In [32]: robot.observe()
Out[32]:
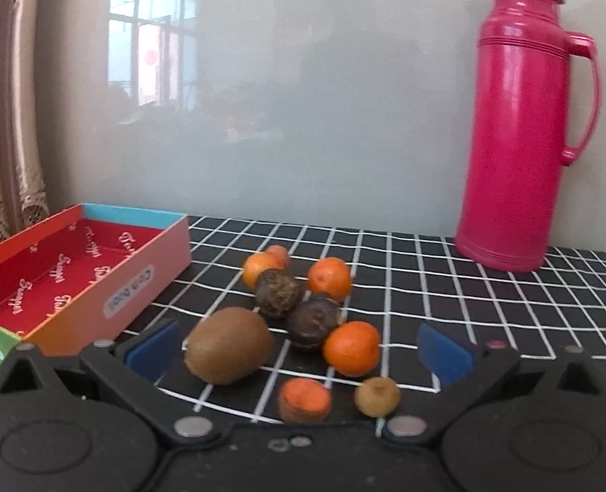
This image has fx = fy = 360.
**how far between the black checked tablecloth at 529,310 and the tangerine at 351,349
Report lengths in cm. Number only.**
22.1

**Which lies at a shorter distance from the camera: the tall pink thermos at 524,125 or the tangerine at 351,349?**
tangerine

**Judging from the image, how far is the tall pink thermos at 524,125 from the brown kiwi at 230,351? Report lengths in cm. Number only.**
38.6

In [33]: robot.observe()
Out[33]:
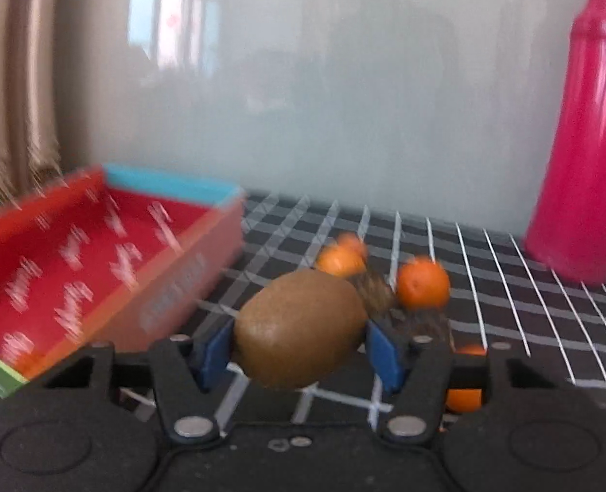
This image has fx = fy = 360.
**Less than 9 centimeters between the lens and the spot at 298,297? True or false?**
False.

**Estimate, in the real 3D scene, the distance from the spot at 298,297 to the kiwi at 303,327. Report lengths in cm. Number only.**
1.1

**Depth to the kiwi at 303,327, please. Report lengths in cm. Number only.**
11.1

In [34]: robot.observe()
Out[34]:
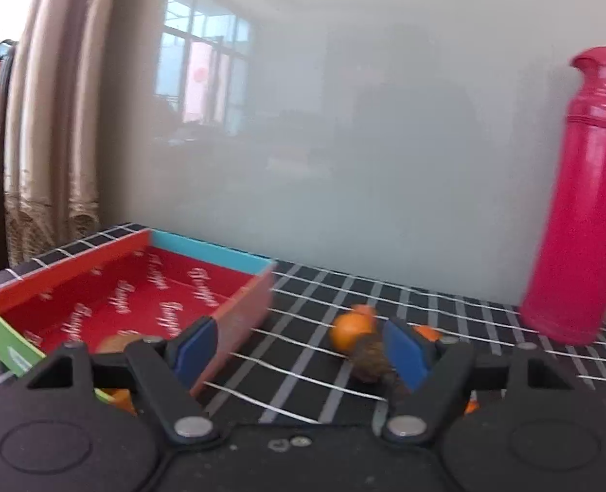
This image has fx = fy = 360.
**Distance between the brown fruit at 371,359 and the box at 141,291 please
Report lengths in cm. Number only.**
26.3

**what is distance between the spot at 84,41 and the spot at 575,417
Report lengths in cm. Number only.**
75.8

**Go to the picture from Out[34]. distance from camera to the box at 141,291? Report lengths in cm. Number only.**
38.2

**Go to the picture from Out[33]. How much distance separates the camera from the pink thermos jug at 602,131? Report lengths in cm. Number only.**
27.4

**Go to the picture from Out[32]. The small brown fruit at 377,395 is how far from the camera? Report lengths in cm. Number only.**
20.5

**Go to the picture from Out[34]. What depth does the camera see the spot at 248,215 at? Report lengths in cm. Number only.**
58.6

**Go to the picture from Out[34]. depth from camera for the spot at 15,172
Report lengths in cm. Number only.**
51.5

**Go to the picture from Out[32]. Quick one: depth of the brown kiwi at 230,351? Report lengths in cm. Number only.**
22.1

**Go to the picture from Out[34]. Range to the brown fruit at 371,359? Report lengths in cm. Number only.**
28.4

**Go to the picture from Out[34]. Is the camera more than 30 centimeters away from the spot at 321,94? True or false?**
True.

